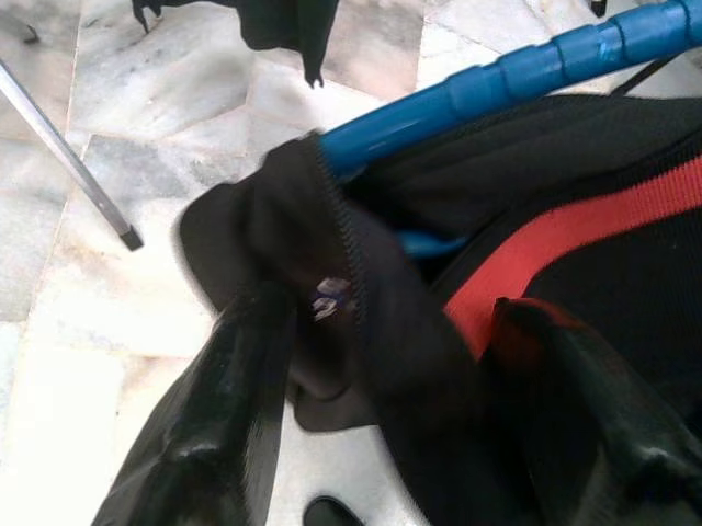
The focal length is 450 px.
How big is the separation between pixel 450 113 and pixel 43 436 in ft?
2.496

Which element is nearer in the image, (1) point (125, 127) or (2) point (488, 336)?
(2) point (488, 336)

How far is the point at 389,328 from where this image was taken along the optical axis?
86 millimetres

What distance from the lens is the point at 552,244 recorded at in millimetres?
108

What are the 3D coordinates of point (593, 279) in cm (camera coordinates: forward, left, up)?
(10.8, -5.8, -0.4)

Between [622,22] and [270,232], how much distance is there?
0.088 meters

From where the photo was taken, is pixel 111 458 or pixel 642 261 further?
pixel 111 458

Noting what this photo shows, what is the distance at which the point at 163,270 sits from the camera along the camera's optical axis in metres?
0.720

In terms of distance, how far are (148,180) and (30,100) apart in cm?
21.8

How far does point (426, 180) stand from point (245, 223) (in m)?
0.043

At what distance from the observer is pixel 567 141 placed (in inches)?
3.85

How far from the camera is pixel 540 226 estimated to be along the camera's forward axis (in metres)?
0.106

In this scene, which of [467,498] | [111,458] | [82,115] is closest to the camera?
[467,498]

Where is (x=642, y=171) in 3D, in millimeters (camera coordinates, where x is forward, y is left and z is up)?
(97, -63, 20)

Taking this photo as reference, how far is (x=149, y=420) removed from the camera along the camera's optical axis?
0.063 meters

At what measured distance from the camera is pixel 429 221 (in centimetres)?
10.8

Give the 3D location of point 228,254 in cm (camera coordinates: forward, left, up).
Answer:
(11.1, 3.1, 0.2)

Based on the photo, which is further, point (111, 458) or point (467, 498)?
point (111, 458)

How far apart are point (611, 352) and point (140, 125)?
883 millimetres

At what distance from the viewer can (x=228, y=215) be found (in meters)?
0.109

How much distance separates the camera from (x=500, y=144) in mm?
100

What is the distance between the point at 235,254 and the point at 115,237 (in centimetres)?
71.6

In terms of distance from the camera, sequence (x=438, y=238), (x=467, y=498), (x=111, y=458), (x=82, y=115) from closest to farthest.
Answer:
(x=467, y=498) → (x=438, y=238) → (x=111, y=458) → (x=82, y=115)
